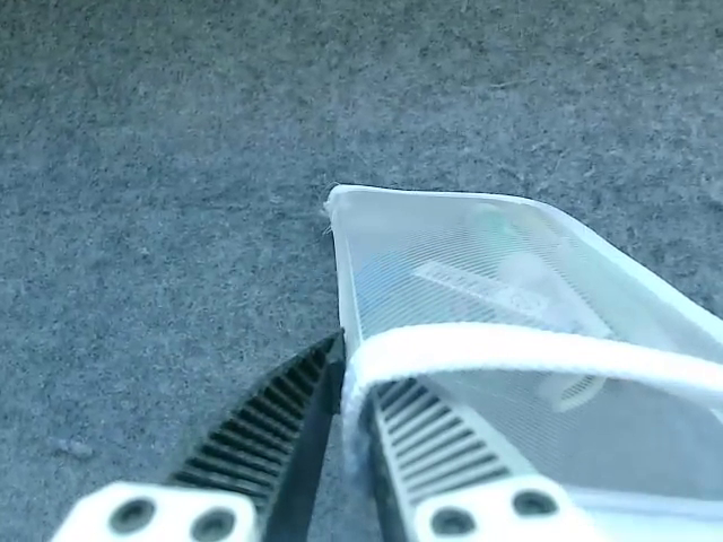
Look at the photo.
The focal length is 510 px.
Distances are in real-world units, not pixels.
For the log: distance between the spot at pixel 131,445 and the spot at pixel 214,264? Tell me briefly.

Looks like 115 mm.

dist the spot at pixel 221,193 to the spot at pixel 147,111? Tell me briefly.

approx 74 mm

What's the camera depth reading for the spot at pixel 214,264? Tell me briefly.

Depth: 306 mm.

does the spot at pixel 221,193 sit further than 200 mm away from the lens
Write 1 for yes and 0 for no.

1

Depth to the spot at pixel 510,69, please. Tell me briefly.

About 300 mm from the camera.

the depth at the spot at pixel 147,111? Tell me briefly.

Close to 323 mm.

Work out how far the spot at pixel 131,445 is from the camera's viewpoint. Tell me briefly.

It's roughly 299 mm from the lens.

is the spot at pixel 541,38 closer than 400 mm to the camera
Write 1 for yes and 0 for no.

1

